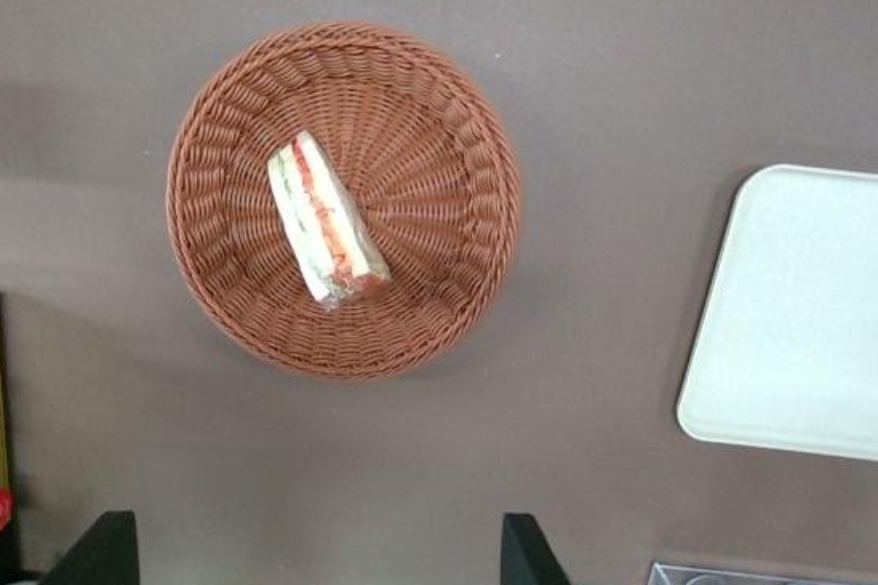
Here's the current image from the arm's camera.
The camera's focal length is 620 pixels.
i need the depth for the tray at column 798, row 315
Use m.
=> Approx. 0.581m
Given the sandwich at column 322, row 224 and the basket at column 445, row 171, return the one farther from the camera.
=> The basket
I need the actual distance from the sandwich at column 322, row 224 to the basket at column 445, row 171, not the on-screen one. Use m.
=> Approx. 0.138m
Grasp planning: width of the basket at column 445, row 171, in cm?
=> Approx. 29.1cm
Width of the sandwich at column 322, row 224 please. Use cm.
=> Approx. 5.7cm
